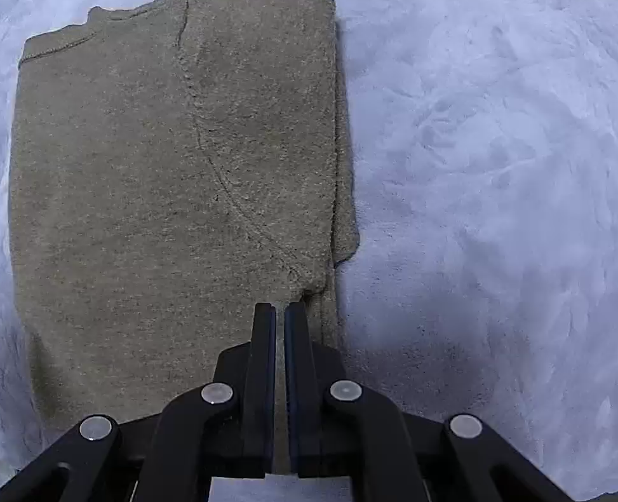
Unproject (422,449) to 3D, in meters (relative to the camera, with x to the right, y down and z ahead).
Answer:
(0.023, 0.040, 0.070)

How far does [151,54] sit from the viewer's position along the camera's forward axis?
190mm

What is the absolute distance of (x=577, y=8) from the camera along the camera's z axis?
0.561 feet

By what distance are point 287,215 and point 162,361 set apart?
96 millimetres

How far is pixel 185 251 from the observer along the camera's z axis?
18.2cm

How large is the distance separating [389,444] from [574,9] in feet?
0.870

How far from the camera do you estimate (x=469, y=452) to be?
0.207ft

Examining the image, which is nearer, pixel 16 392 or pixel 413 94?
pixel 413 94

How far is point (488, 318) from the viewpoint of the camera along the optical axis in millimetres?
179

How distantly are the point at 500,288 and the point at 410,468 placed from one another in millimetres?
143

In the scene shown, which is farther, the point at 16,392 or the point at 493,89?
the point at 16,392

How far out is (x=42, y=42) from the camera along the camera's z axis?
228mm

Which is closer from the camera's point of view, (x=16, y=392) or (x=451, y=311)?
(x=451, y=311)

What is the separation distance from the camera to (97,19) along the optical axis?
0.219 metres

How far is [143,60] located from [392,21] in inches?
5.83

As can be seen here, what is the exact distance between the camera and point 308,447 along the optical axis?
0.229 ft

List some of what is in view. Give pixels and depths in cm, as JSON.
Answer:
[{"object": "lilac plush blanket", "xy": [540, 101], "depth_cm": 17.7}, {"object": "olive knit sweater", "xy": [170, 190], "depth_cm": 18.2}]

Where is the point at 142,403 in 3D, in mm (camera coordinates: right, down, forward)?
(-86, 83, 183)
